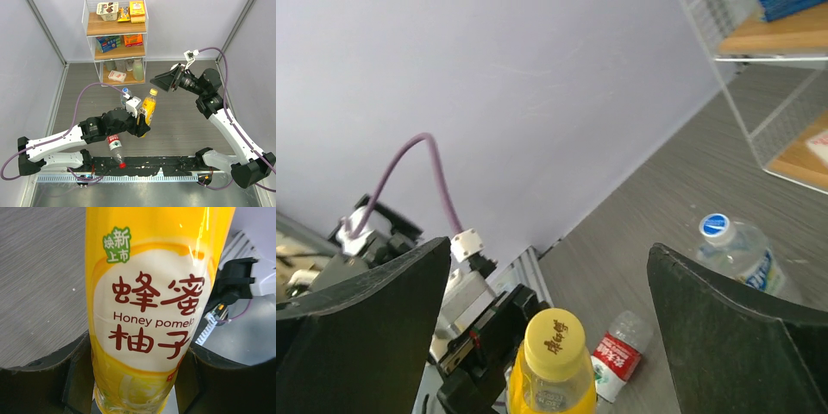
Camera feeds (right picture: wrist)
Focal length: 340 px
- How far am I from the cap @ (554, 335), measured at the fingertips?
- Around 4.5 cm to the cap @ (554, 335).
